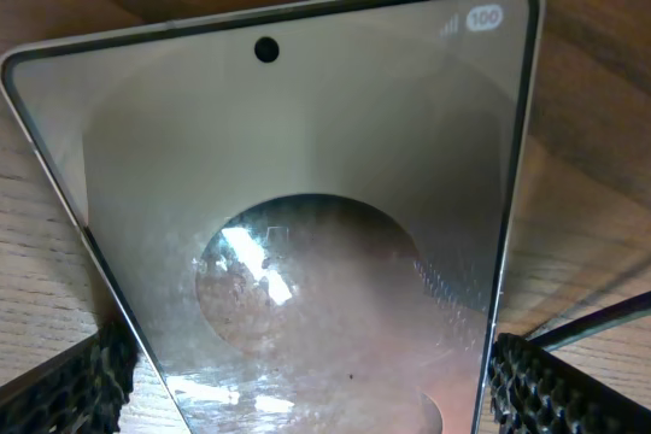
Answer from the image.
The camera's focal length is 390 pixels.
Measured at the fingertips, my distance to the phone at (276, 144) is 6 centimetres.
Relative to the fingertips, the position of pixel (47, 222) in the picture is higher.
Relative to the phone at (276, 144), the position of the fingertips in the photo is lower.
